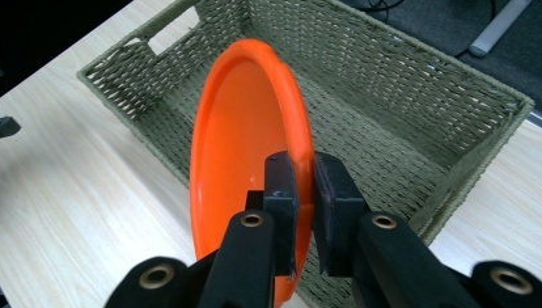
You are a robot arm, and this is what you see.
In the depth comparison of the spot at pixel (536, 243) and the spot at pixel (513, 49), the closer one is the spot at pixel (536, 243).
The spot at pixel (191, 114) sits 41.7 cm from the camera.
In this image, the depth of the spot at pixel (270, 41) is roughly 45.3 cm.
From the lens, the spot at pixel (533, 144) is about 34.5 cm away.
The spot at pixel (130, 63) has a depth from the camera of 35.7 cm.
